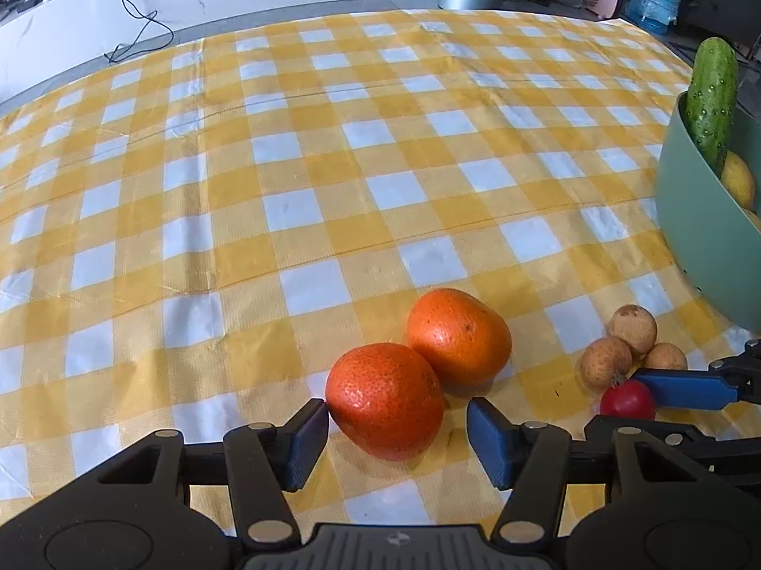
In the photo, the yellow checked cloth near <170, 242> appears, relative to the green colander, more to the left.
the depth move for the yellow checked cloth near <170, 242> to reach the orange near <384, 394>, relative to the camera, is closer
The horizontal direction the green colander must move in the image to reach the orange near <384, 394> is left.
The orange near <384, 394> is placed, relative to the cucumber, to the left in this shot.
